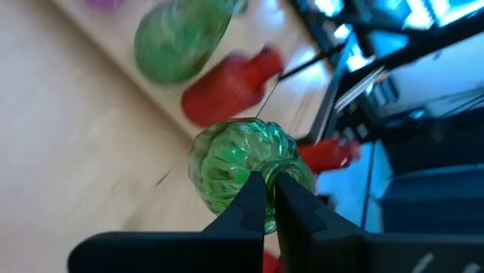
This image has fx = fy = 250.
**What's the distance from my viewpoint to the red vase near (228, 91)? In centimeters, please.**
Somewhere near 25.8 centimeters.

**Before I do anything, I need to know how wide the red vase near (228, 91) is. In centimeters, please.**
Approximately 5.6 centimeters.

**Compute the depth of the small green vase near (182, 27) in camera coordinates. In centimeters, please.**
The depth is 21.9 centimeters.

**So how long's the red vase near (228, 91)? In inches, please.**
About 5.1 inches.

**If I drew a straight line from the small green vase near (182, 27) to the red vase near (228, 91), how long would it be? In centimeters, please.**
Around 7.4 centimeters.

